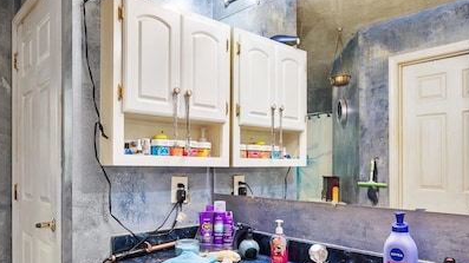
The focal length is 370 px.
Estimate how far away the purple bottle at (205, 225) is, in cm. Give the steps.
Edges: (206, 205), (206, 245)
Physical size ~ 20.0 cm
Apparent size = 245 - 205 = 40 px
Depth = focal length * physical size / apparent size = 370 * 20.0 / 40 = 185.0 cm
